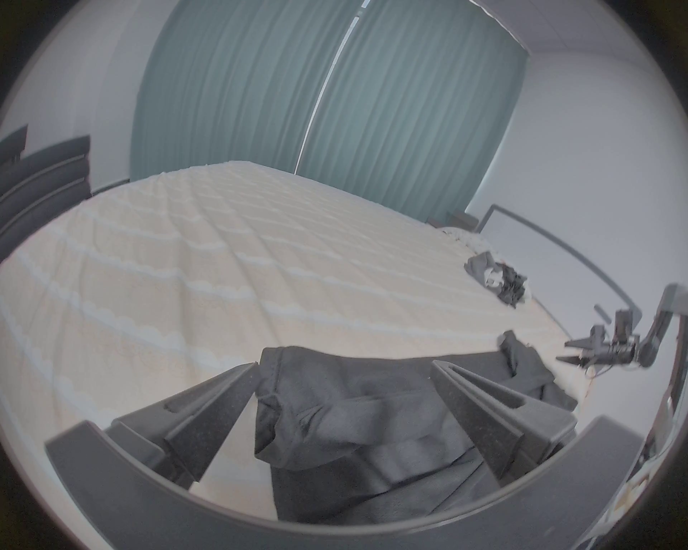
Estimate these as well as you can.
**Measure pixel (278, 126) to pixel (503, 314), straight line.
A. 96.9 centimetres
B. 173.0 centimetres**
B

**Measure pixel (445, 231) to pixel (209, 218), straight line.
A. 34.5 centimetres
B. 16.0 centimetres
C. 159.4 centimetres
D. 74.2 centimetres**
C

**Measure pixel (240, 153) to pixel (399, 327), straight line.
A. 167.1 centimetres
B. 499.6 centimetres
C. 240.7 centimetres
D. 346.8 centimetres**
A

**What's farther from the viewpoint: pixel (445, 231) or pixel (399, 327)?
A. pixel (445, 231)
B. pixel (399, 327)**
A

**How much distance separates the camera from pixel (209, 218)?
A. 15.4 centimetres
B. 28.3 centimetres**
B

**How far does pixel (240, 153) lie from the point of view of this shot?
A. 120.7 centimetres
B. 78.5 centimetres**
A

